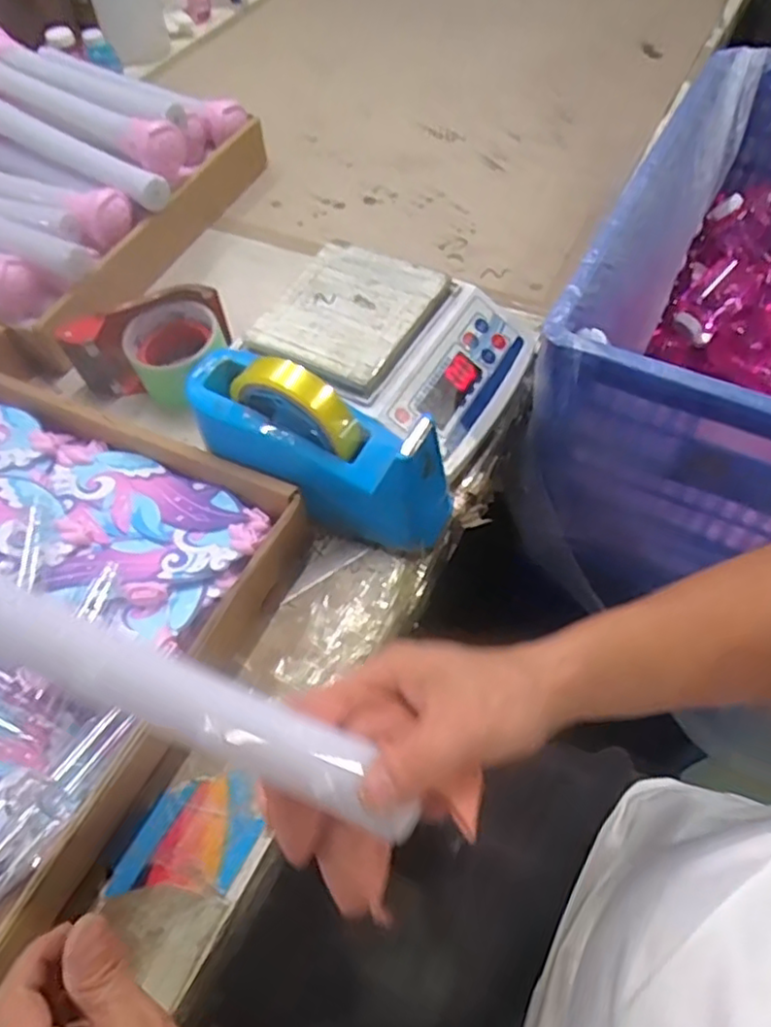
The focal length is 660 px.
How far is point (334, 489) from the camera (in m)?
0.445
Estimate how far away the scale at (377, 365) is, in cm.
56.9
